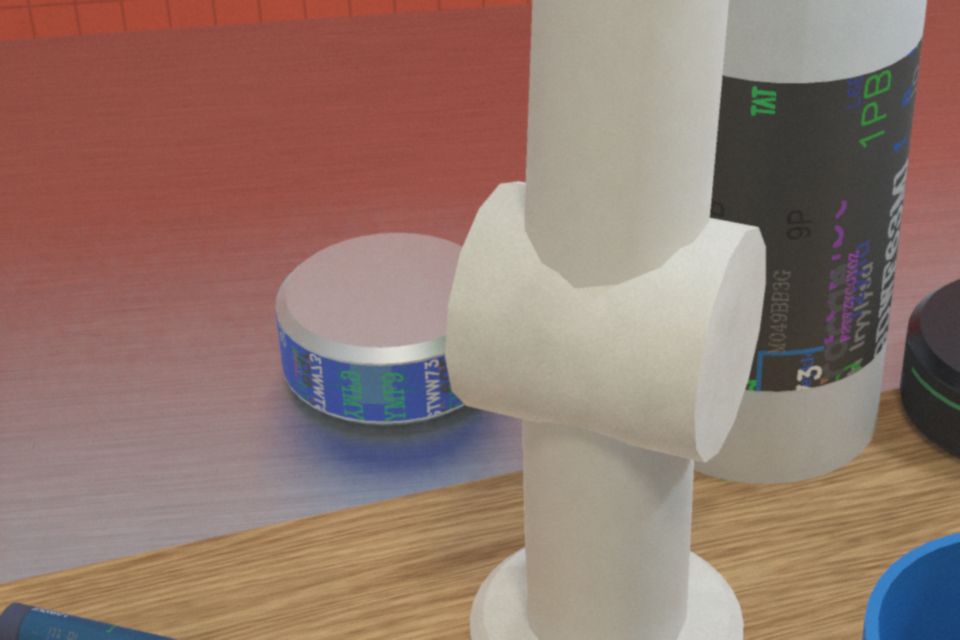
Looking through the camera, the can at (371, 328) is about 65.3 centimetres away.
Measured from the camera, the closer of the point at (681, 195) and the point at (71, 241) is the point at (681, 195).
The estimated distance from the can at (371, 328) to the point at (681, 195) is 23.8 centimetres.
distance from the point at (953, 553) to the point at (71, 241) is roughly 45.4 centimetres
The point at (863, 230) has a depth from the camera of 57.7 centimetres.
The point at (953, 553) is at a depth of 43.7 centimetres.
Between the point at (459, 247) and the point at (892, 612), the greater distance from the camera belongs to the point at (459, 247).
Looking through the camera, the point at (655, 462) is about 47.1 centimetres away.
